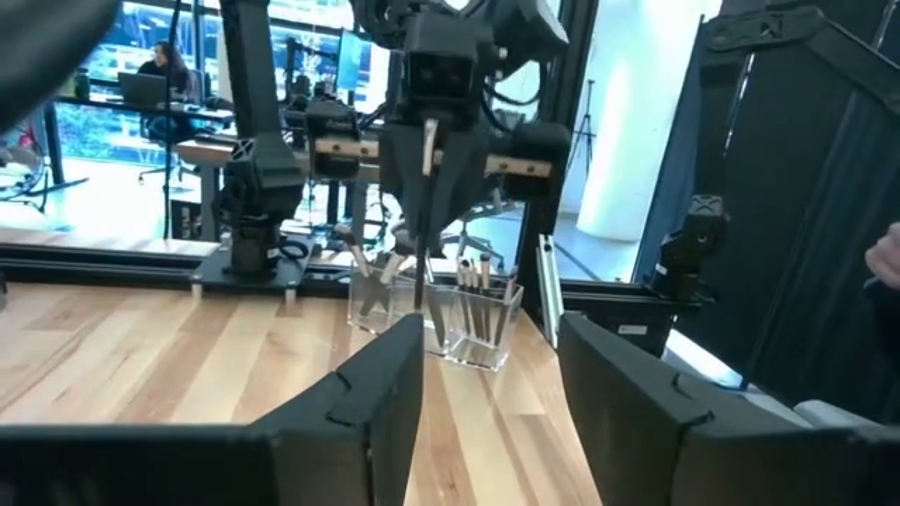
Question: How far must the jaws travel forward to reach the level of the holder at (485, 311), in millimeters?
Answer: Along where the gripper points, the separation between its tips and the holder at (485, 311) is 333 mm.

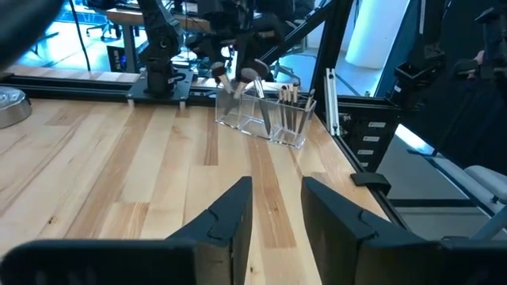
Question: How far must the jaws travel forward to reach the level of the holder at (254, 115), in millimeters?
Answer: Along where the gripper points, the separation between its tips and the holder at (254, 115) is 388 mm.

